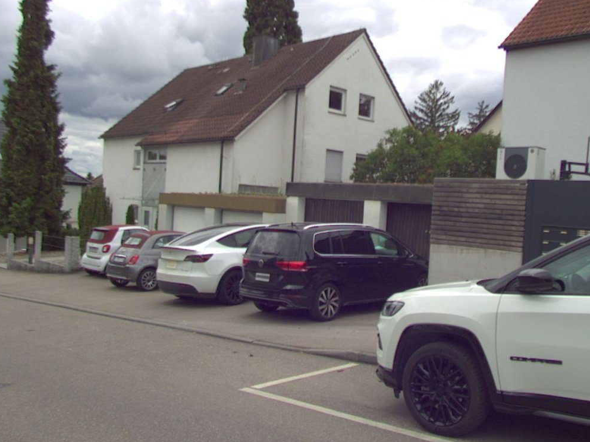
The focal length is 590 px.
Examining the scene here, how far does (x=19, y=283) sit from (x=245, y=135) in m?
10.0

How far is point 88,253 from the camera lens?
18.5 metres

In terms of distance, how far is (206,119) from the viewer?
26.5 meters

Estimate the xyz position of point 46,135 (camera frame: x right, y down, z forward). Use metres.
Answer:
(-10.94, -3.65, 26.59)

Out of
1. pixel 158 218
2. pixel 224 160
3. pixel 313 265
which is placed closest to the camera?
pixel 313 265

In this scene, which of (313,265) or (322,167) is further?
(322,167)

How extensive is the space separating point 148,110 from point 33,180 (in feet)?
29.0

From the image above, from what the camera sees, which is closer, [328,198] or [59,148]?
[328,198]

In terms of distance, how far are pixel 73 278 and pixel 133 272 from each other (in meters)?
4.38

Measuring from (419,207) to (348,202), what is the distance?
2.20 metres

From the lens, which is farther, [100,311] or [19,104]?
[19,104]

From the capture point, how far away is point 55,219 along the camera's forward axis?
2696 centimetres

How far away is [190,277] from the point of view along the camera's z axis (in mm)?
11722

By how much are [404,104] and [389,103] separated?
3.22 ft

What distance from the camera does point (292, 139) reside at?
2450 centimetres

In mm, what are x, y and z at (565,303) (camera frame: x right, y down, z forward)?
(1780, 527, 3833)

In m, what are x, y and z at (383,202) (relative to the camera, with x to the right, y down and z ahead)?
(2.18, -0.45, 14.47)

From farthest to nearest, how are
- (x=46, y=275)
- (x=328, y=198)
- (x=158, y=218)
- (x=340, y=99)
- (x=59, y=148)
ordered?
1. (x=340, y=99)
2. (x=59, y=148)
3. (x=158, y=218)
4. (x=46, y=275)
5. (x=328, y=198)

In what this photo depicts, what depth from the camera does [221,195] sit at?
759 inches

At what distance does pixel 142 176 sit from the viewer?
2861cm

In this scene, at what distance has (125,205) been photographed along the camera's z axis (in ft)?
103

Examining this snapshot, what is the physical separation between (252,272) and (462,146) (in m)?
11.3

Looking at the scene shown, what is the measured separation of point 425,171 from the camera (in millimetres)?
19653
